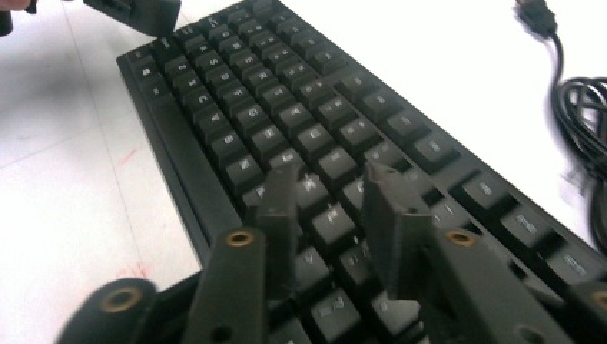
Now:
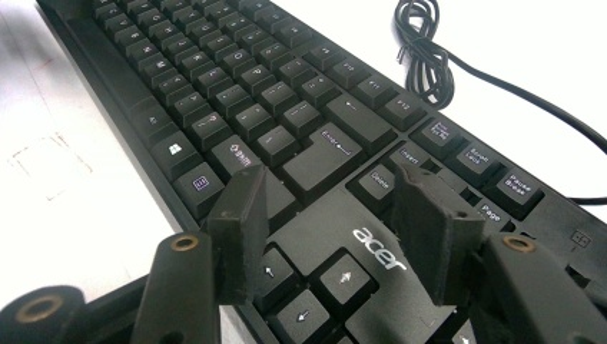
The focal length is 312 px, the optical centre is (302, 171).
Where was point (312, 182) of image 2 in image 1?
out of view
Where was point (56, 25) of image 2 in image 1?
[142, 112]
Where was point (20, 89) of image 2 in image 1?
[102, 192]
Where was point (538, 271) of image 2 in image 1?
on the gripper
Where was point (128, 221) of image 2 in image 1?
out of view
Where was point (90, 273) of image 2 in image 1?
out of view
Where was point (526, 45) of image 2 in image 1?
out of view
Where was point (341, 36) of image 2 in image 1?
[479, 133]
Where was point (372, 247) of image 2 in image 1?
out of view
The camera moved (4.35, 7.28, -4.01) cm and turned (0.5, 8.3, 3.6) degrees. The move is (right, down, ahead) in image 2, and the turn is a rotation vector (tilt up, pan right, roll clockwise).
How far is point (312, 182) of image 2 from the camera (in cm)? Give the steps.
Same point in image 1: out of view, so can't triangulate
Estimated depth ≈ 13.0 cm
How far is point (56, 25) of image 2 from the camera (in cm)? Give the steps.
Same point in image 1: (142, 112)
Lens distortion: small
Corrected for the turn = (142, 112) rotated by (-0.5, -8.3, -3.6) degrees = (76, 122)
Parallax in y = 122 - 25 = 97 px
Pixels from centre = 122 - 171 = -49 px
Depth = (focal length × move down - pixels from centre × move ahead) / parallax = (312 × 7.28 - (-49) × (-4.01)) / 97 = (2271.36 - 196.49) / 97 = 2074.87 / 97 = 21.4 cm
